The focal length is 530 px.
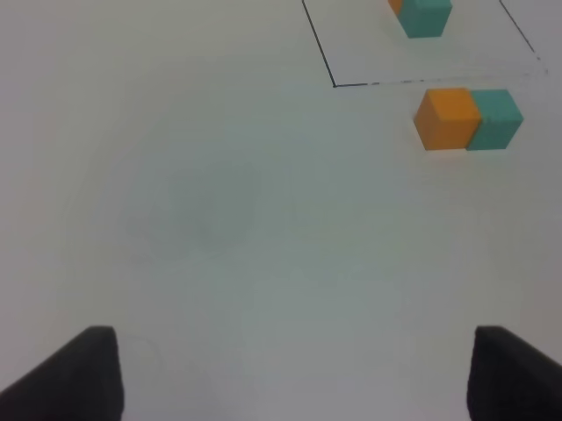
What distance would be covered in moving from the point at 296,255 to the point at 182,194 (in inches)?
4.22

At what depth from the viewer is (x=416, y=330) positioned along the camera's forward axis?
0.38 meters

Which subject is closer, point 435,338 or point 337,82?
point 435,338

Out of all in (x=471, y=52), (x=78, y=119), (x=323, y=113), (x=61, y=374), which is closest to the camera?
(x=61, y=374)

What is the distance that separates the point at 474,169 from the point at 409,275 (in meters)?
0.14

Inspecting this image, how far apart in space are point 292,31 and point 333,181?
0.699 ft

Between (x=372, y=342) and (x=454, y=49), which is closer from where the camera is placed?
(x=372, y=342)

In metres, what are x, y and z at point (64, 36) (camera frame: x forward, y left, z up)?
(0.539, 0.221, 0.178)

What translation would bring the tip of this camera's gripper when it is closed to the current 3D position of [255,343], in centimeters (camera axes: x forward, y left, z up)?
(23.9, 2.4, -5.8)

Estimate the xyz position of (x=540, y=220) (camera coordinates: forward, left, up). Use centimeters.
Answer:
(45.4, -21.5, -0.6)

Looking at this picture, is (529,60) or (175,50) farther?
(529,60)

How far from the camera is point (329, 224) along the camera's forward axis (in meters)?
0.43

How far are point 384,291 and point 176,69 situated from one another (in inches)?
11.73

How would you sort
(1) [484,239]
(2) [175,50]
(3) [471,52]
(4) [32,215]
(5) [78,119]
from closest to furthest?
(4) [32,215], (1) [484,239], (5) [78,119], (2) [175,50], (3) [471,52]

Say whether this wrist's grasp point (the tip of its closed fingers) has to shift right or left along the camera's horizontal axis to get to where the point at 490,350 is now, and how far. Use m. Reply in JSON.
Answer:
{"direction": "right", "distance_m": 0.039}

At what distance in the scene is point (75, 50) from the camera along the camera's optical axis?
52.7cm

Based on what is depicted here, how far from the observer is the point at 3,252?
1.265ft

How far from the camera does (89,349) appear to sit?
4.14 inches

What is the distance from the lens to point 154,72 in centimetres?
52.0

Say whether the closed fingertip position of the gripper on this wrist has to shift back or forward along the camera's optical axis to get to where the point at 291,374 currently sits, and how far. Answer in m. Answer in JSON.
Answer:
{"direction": "forward", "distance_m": 0.229}

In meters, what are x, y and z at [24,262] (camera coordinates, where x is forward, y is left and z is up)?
(0.382, 0.186, -0.035)

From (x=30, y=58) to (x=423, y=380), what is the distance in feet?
1.49

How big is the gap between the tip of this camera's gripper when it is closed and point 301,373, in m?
0.24

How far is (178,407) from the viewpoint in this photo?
0.33 meters

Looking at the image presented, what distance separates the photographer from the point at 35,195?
1.375ft

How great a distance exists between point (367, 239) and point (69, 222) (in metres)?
0.23

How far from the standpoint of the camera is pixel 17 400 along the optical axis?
0.09m
